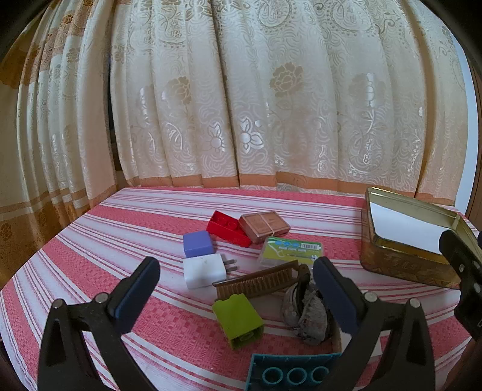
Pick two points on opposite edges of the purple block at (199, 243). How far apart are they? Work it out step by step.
Real size: about 4.0 cm
Edges: (183, 246), (212, 241)
Apparent size = sqrt((212 - 183)^2 + (246 - 241)^2) = 29 px
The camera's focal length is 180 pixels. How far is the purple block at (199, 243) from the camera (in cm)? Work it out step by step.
Distance = focal length * real size / apparent size = 180 * 4.0 / 29 = 24.8 cm
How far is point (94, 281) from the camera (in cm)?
19.1
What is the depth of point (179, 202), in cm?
41.1
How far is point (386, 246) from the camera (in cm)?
16.4
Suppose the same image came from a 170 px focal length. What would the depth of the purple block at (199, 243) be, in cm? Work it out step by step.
Distance = focal length * real size / apparent size = 170 * 4.0 / 29 = 23.4 cm
